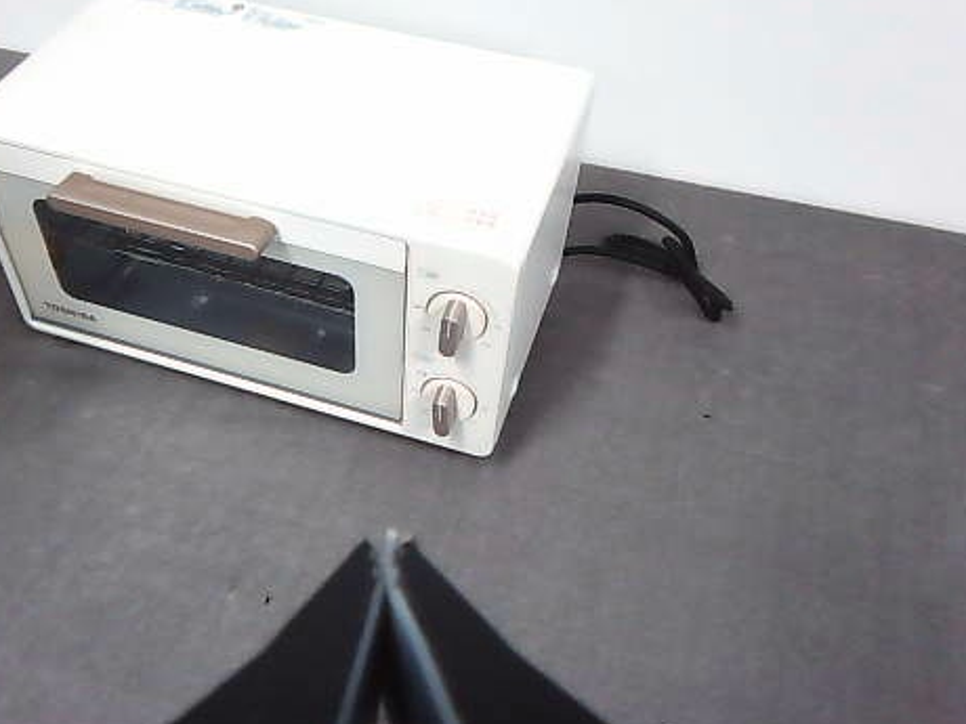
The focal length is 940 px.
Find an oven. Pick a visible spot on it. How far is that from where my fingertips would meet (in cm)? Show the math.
Where the fingertips would meet: at (391, 563), depth ~ 13.4 cm
Oven: at (269, 196), depth ~ 54.0 cm
Ahead = object depth - fingertip depth = 54.0 - 13.4 = 40.6 cm
Right of the fingertips ~ -7.0 cm
Down from the fingertips ~ -13.2 cm
Distance = sqrt(ahead**2 + right**2 + down**2) = sqrt(40.6**2 + (-7.0)**2 + (-13.2)**2) = 43.3 cm
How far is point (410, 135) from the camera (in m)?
0.585
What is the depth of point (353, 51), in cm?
64.8
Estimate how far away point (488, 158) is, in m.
0.572
